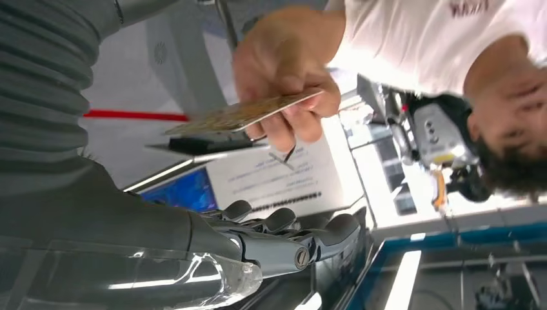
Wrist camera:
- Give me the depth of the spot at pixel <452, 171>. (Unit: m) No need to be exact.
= 1.8
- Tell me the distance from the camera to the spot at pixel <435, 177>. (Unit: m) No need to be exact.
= 1.8
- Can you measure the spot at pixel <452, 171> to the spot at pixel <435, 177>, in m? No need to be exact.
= 0.1
